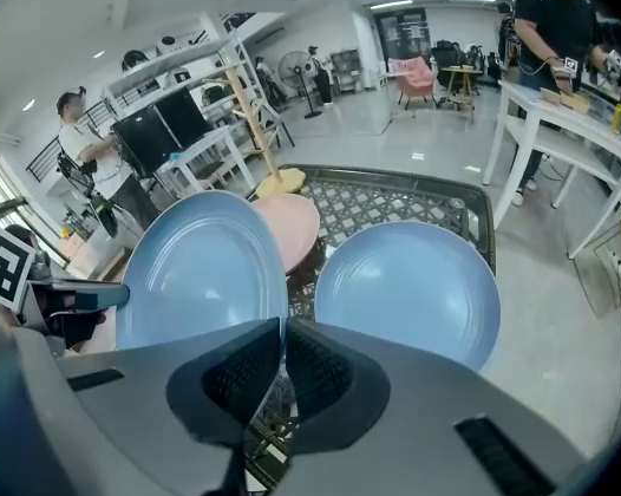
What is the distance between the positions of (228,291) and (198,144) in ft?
5.243

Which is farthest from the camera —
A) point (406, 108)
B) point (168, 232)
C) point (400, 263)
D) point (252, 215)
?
point (406, 108)

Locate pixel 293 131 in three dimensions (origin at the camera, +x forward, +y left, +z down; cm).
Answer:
(294.5, 27.2, -218.0)

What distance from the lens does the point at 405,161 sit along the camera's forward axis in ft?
5.077

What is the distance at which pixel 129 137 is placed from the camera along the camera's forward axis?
712mm

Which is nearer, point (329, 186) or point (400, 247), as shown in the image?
point (400, 247)

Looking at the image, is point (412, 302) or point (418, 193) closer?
point (412, 302)

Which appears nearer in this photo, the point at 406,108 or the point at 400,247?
the point at 400,247

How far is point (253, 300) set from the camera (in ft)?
0.475

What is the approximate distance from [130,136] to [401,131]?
2809mm

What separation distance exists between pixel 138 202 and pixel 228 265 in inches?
65.02

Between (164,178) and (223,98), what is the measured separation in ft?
4.642

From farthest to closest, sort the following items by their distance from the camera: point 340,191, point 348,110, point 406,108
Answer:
point 348,110
point 406,108
point 340,191

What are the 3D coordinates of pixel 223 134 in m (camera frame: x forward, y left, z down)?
(1.292, 0.755, -1.022)

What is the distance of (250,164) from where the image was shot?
7.954 feet

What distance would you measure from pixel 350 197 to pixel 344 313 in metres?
0.279

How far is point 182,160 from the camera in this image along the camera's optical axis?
3.567 feet

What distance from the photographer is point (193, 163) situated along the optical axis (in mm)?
2201

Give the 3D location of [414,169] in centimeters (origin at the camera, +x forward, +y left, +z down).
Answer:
(143.9, -96.2, -68.5)

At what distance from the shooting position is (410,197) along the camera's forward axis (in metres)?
0.370

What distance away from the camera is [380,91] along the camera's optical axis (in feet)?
11.729

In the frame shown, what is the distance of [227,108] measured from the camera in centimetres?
210.1

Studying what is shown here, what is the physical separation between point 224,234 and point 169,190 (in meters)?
2.905
